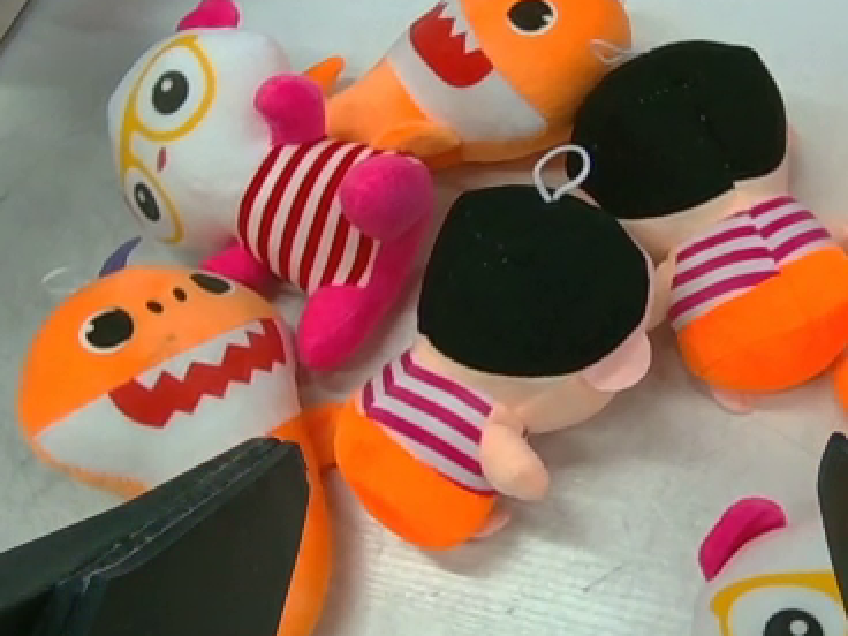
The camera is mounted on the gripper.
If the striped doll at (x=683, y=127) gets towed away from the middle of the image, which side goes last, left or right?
left

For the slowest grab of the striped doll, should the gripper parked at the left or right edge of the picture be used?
left

